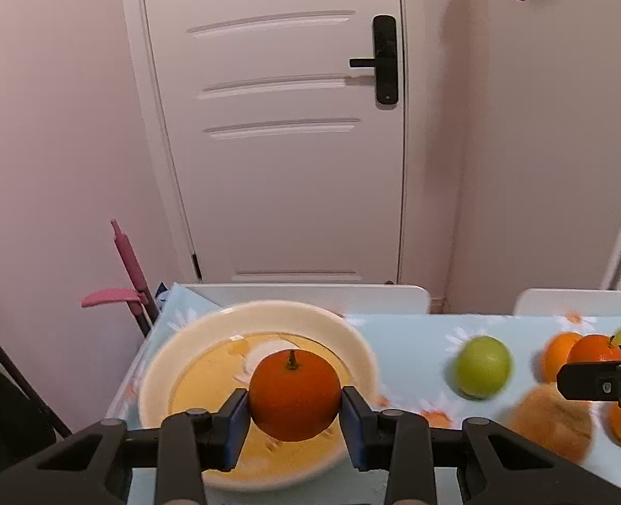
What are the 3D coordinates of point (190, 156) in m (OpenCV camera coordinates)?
(-0.397, -0.329, 1.238)

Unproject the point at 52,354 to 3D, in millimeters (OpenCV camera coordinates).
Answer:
(-586, 212, 722)

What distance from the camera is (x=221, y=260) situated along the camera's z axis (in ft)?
4.73

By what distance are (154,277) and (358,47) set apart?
3.223 feet

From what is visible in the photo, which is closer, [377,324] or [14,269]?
[377,324]

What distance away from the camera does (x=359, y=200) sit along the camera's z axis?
1274 millimetres

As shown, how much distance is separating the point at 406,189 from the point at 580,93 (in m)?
0.79

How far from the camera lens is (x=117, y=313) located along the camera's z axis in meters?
1.01

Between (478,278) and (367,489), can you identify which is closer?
(367,489)

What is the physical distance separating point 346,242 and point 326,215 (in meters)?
0.12

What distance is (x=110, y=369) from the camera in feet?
3.11

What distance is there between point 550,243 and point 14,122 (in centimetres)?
106.9

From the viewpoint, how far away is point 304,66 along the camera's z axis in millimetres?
1068

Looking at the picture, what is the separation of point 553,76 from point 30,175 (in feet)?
3.39

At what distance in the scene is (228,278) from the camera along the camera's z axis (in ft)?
4.87

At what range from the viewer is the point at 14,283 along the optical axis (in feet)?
2.05

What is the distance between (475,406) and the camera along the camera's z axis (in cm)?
29.8

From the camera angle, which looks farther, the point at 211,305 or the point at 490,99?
the point at 490,99

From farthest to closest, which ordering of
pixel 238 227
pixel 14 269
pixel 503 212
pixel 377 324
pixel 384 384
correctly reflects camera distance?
pixel 238 227, pixel 503 212, pixel 14 269, pixel 377 324, pixel 384 384

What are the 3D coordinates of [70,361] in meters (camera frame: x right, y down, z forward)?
(-0.580, 0.244, 0.784)

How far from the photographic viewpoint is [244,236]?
1381 millimetres

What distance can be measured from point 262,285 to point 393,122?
900 mm

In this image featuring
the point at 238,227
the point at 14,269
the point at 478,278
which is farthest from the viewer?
the point at 238,227
